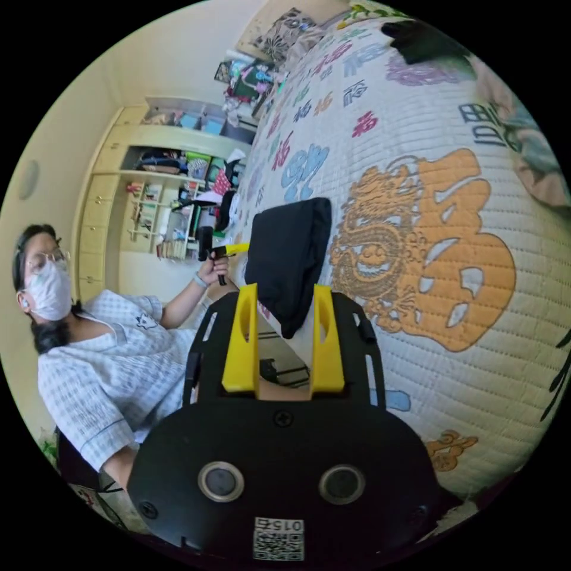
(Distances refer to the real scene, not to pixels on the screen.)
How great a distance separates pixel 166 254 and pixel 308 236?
289.5cm

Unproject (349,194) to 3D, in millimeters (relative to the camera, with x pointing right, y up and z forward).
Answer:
(82, 124, 187)

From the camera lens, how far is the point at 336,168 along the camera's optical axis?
0.682 ft

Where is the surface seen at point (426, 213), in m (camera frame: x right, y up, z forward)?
(0.125, 0.068, 0.106)

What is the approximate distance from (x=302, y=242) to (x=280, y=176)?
10.91 inches

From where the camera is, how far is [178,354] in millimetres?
370

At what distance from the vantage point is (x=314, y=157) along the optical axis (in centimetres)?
25.5

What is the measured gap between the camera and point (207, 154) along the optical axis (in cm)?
198.8

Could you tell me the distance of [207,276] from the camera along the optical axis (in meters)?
0.586

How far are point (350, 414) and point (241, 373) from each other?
45mm

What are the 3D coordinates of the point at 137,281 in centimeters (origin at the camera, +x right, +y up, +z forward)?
(-290.4, 16.8, 249.0)

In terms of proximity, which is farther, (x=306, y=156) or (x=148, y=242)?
(x=148, y=242)

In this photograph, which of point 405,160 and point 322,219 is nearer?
point 405,160

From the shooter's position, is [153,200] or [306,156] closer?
[306,156]

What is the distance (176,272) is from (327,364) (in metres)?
3.513

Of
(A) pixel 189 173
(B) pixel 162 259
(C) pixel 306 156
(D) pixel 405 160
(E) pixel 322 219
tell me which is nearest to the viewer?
(D) pixel 405 160

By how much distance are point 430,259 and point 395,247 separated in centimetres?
3.7

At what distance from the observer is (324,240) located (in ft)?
0.710

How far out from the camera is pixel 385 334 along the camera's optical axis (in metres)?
0.135

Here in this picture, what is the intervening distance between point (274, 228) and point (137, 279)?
3.609 m

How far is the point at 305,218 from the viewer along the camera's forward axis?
0.228 m

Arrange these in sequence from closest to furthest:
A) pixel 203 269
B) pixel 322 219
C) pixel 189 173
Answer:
pixel 322 219 < pixel 203 269 < pixel 189 173

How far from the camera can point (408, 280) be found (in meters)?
0.123
